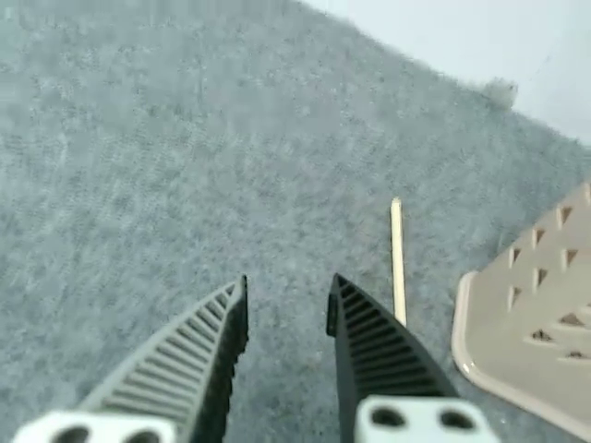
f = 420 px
Camera-wise, the point at (411, 329) or the point at (449, 41), which is closer?
the point at (411, 329)
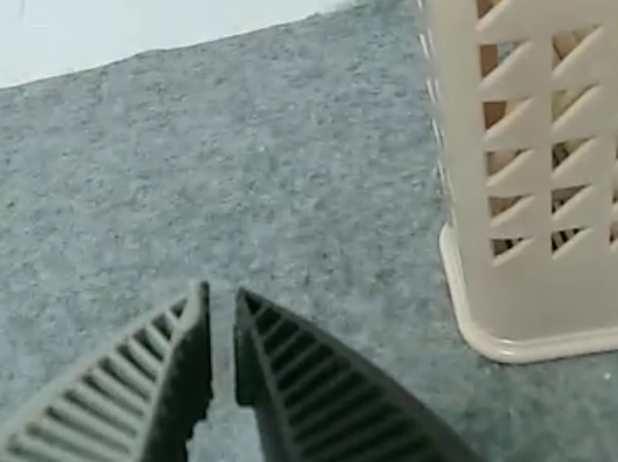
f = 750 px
Camera-wise, the point at (58, 298) or the point at (116, 28), which is closer?
the point at (58, 298)
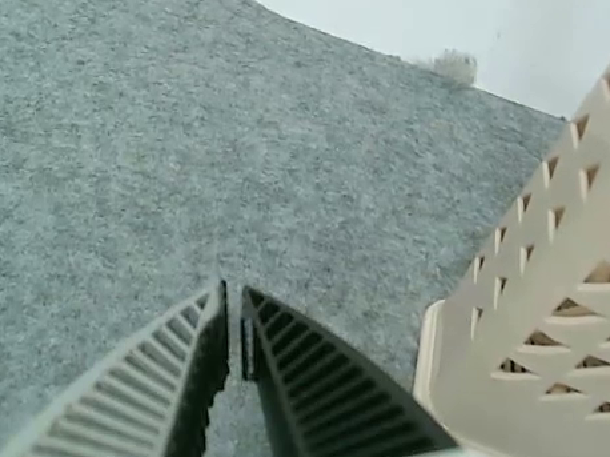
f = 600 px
Camera-wise, the point at (28, 159) or the basket at (590, 307), which is closer?
the basket at (590, 307)
